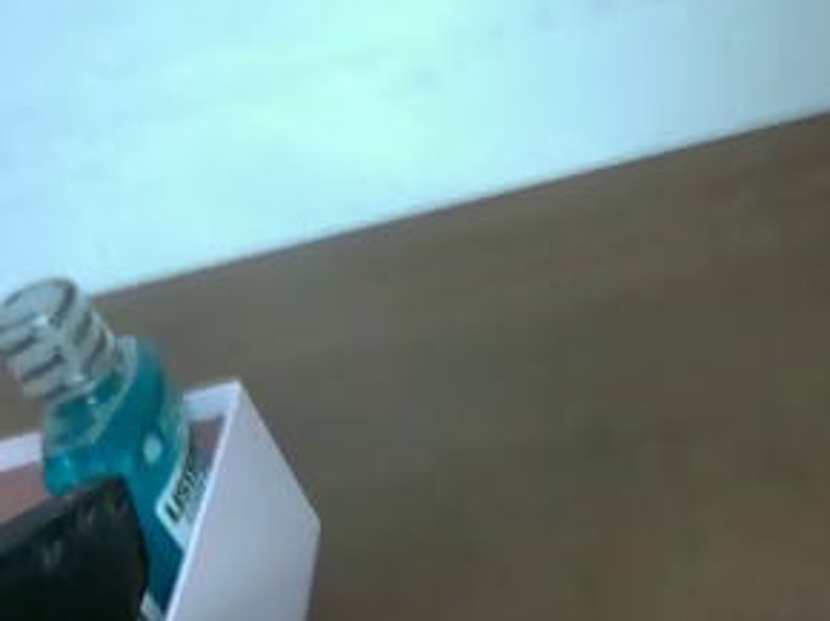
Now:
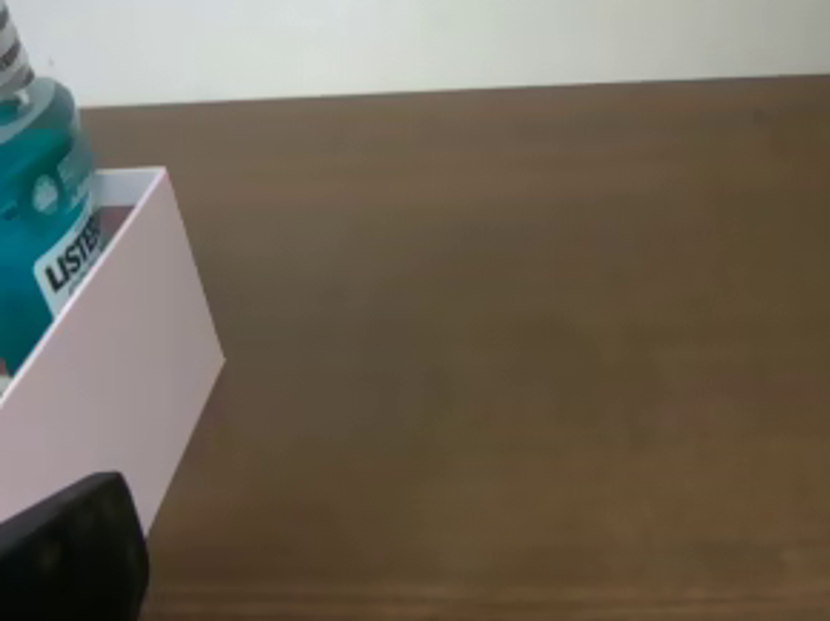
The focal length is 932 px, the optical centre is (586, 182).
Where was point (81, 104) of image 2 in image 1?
[134, 282]
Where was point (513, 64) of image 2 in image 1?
[517, 166]
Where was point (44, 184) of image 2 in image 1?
[150, 440]
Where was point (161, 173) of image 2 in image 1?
[238, 387]
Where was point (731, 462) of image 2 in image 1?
[781, 542]
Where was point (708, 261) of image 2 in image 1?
[729, 340]
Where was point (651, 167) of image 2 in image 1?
[662, 249]
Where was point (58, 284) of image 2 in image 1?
[177, 516]
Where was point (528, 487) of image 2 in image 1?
[609, 601]
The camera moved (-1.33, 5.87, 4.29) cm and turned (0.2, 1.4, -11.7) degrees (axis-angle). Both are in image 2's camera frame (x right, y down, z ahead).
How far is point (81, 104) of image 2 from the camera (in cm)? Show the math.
Same point in image 1: (134, 282)
Lens distortion: small
With the camera's turn undone = (134, 282) rotated by (-0.2, -1.4, 11.7) degrees = (94, 189)
Disparity in y = 189 − 104 = 85 px
Pixels from centre = 189 − 182 = 7 px
Depth = (focal length × move down − pixels from centre × move ahead) ÷ disparity = (932 × 5.87 − 7 × 4.29) ÷ 85 = (5470.84 − 30.03) ÷ 85 = 5440.81 ÷ 85 = 64.0 cm
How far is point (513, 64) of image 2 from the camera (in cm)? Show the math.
Same point in image 1: (517, 166)
Lens distortion: small
With the camera's turn undone = (517, 166) rotated by (-0.2, -1.4, 11.7) degrees = (499, 153)
Disparity in y = 153 − 64 = 89 px
Pixels from centre = 153 − 182 = -29 px
Depth = (focal length × move down − pixels from centre × move ahead) ÷ disparity = (932 × 5.87 − (-29) × 4.29) ÷ 89 = (5470.84 − (-124.41)) ÷ 89 = 5595.25 ÷ 89 = 62.9 cm
